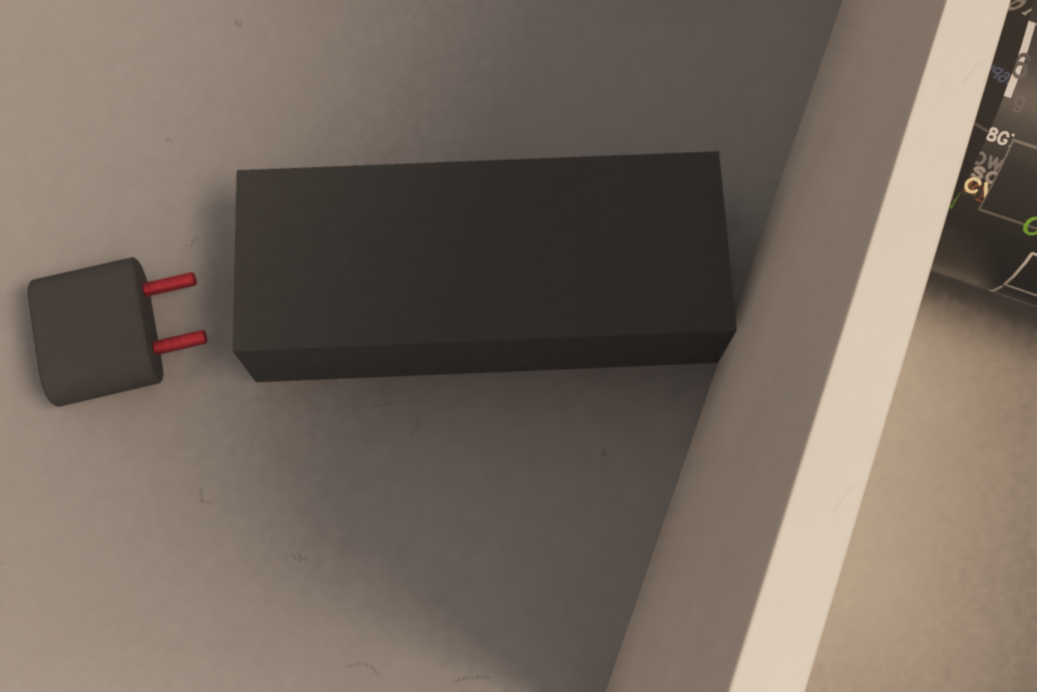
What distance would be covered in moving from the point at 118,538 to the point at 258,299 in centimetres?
8.3

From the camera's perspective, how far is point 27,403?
37.7 centimetres

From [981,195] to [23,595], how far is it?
0.287 meters

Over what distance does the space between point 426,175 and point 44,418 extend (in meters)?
0.137

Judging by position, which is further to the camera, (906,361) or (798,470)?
(906,361)

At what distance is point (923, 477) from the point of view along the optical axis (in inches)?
14.50

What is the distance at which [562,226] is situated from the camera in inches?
14.10

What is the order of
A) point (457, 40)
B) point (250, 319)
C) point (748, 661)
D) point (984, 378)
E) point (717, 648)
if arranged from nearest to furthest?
point (748, 661) → point (717, 648) → point (250, 319) → point (984, 378) → point (457, 40)

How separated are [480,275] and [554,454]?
0.197ft

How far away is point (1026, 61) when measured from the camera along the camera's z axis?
310 millimetres

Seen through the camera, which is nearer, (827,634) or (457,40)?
(827,634)

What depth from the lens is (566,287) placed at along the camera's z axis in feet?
1.158

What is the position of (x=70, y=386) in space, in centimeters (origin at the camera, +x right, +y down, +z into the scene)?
(-13.0, 1.2, 36.2)

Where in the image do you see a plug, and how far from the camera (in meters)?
[101, 331], 0.365 meters

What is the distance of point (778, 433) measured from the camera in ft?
0.588

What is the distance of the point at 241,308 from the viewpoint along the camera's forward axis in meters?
0.351

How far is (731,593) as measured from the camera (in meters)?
0.168

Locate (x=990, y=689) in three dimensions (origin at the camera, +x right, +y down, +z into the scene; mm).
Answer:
(133, 97, 351)
